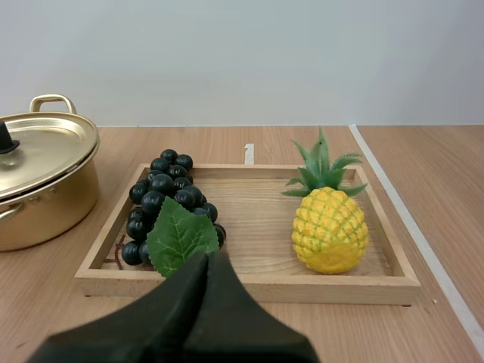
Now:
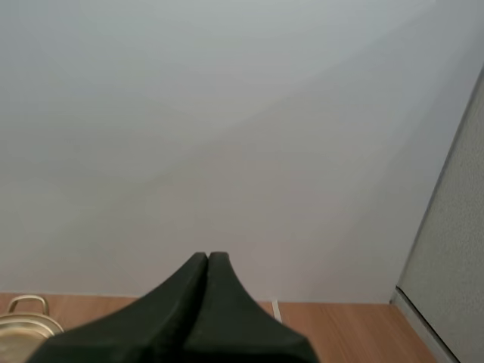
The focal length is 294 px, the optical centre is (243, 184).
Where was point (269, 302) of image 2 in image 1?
[345, 126]
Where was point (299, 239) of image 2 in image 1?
[391, 20]
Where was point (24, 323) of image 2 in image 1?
[51, 121]
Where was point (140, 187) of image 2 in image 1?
out of view
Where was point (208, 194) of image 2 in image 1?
out of view
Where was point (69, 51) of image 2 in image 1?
out of view
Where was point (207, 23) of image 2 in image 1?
out of view
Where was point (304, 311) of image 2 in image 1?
[392, 132]
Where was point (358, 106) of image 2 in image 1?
out of view
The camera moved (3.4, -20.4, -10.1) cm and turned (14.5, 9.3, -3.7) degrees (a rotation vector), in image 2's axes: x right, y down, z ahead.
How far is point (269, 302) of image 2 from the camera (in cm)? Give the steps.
Same point in image 1: (345, 126)
Lens distortion: small
With the camera's turn undone = (345, 126) rotated by (-14.5, -9.3, 3.7) degrees = (294, 207)
Parallax in y = 207 - 302 = -95 px
Pixels from centre = 207 - 184 = 23 px
Depth = (focal length · move down - pixels from centre · move ahead) / parallax = (294 · (-20.4) - 23 · (-10.1)) / (-95) = (-5997.6 - (-232.3)) / (-95) = -5765.3 / (-95) = 60.7 cm
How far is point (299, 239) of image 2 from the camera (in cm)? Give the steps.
Same point in image 1: (391, 20)
Lens distortion: small
With the camera's turn undone = (391, 20) rotated by (-14.5, -9.3, 3.7) degrees = (331, 121)
Parallax in y = 121 - 239 = -118 px
Pixels from centre = 121 - 184 = -63 px
Depth = (focal length · move down - pixels from centre · move ahead) / parallax = (294 · (-20.4) - (-63) · (-10.1)) / (-118) = (-5997.6 - 636.3) / (-118) = -6633.9 / (-118) = 56.2 cm
